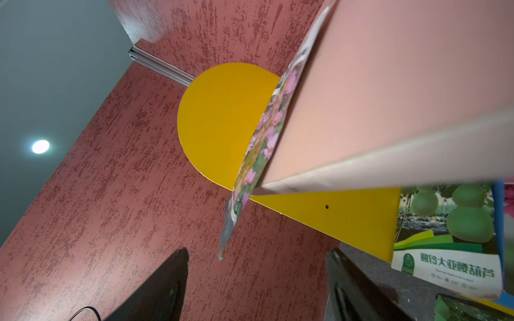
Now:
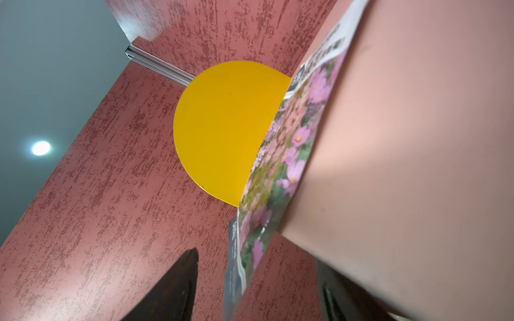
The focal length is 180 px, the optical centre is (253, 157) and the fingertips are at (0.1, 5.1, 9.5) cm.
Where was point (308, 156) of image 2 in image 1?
[280, 130]
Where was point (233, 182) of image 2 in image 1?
[229, 169]
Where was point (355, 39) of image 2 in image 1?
[314, 48]
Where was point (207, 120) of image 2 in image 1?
[207, 114]
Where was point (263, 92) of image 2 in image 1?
[257, 90]
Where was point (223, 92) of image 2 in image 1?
[221, 90]
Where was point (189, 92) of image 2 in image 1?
[190, 91]
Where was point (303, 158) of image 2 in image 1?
[277, 131]
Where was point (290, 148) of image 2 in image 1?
[270, 127]
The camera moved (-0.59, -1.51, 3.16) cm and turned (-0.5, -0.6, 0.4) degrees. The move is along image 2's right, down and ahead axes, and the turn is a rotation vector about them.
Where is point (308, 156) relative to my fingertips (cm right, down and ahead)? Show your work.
Match in image 1: (280, 130)
Lens distortion: small, but non-square pixels can throw off triangulation
Depth ≈ 8.0 cm
Right of the camera = (x − centre x) × depth ÷ focal length = (308 − 253) × 8.0 ÷ 180 = 2.4 cm
Down from the camera = (y − centre y) × depth ÷ focal length = (156 − 157) × 8.0 ÷ 180 = 0.0 cm
Offset = (right, down, depth) − fingertips = (2.4, 0.0, 8.0) − (0.1, 5.1, 9.5) = (2.3, -5.1, -1.5) cm
Between the fingers? no
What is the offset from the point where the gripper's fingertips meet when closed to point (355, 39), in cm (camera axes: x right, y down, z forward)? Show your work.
Match in image 1: (314, 48)
Lens distortion: small
Corrected for the turn = (314, 48) rotated by (0.5, 0.6, -0.4) degrees = (316, 45)
Parallax in x = 316 − 355 = -39 px
Pixels from centre = 316 − 253 = 63 px
Depth = (focal length × move right − pixels from centre × move ahead) ÷ parallax = (180 × (-0.59) − 63 × 3.16) ÷ (-39) = (-106.2 − 199.08) ÷ (-39) = -305.28 ÷ (-39) = 7.8 cm
Right of the camera ≈ 4.4 cm
Down from the camera ≈ -4.8 cm
Offset = (right, down, depth) − fingertips = (4.4, -4.8, 7.8) − (0.1, 5.1, 9.5) = (4.3, -9.9, -1.7) cm
Between the fingers? no
